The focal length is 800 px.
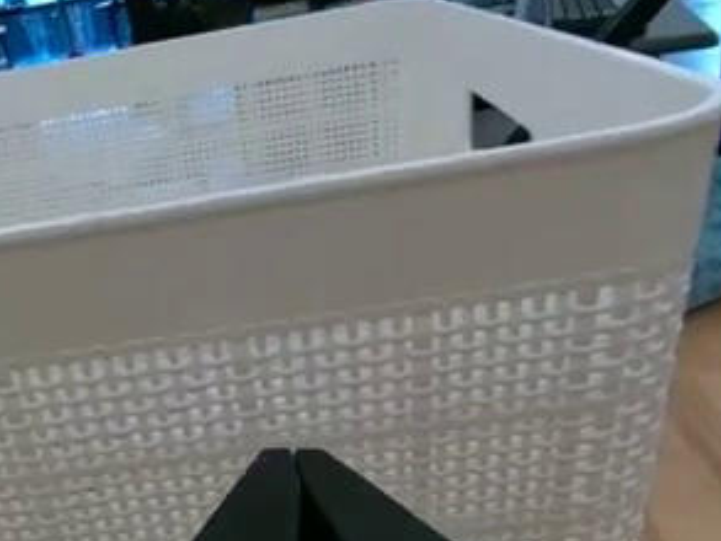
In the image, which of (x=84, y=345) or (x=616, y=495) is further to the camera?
(x=616, y=495)

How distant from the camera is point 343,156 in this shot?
40.8 centimetres

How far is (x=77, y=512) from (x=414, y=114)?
10.82 inches

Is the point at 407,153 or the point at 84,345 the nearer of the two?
the point at 84,345

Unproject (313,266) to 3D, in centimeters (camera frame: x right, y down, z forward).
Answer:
(-0.8, 0.0, 13.1)

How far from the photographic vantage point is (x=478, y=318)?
0.462 ft

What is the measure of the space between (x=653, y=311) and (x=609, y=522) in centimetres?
4.9

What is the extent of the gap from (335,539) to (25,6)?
16.786 feet

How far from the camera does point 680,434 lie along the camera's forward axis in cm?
42.7

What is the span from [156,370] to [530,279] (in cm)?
6.5

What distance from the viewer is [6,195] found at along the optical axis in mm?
392

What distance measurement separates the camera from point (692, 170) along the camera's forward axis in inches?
5.36

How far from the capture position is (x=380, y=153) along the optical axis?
0.41 metres

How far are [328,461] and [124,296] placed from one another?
4.9cm

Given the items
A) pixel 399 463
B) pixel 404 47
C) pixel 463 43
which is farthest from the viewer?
pixel 404 47

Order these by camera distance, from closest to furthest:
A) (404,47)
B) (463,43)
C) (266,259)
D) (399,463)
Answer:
(266,259), (399,463), (463,43), (404,47)

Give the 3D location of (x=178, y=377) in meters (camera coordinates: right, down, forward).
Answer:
(-0.032, 0.019, 0.137)

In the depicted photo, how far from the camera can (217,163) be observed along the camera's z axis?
0.40 metres

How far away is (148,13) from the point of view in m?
1.19

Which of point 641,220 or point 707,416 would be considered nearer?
point 641,220

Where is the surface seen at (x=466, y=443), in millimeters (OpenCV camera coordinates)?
(19, 32, 152)

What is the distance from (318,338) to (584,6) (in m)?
1.20

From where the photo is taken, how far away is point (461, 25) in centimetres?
31.4
